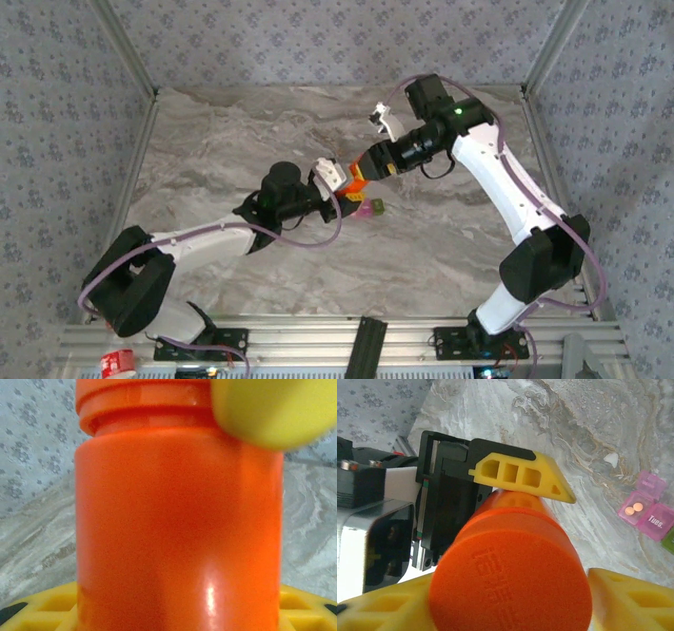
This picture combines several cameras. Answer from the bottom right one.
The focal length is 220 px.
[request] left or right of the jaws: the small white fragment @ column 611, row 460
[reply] right
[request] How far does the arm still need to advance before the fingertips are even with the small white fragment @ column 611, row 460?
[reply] 0.231 meters
